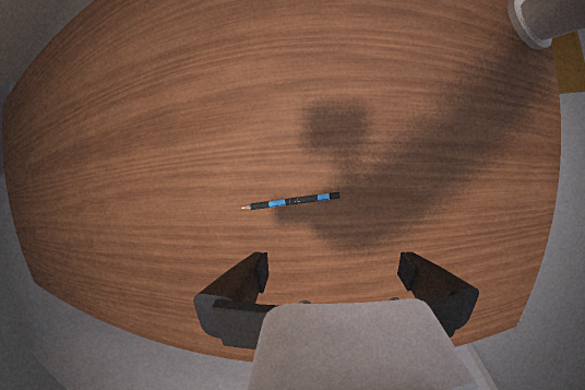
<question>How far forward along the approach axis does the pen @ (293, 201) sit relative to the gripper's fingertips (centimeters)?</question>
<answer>approximately 11.9 centimeters</answer>
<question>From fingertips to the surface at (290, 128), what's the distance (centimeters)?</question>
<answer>approximately 15.9 centimeters</answer>
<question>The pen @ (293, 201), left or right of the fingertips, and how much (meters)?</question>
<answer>left by 0.036 meters</answer>
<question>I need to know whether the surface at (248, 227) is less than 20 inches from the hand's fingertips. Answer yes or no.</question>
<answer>yes</answer>
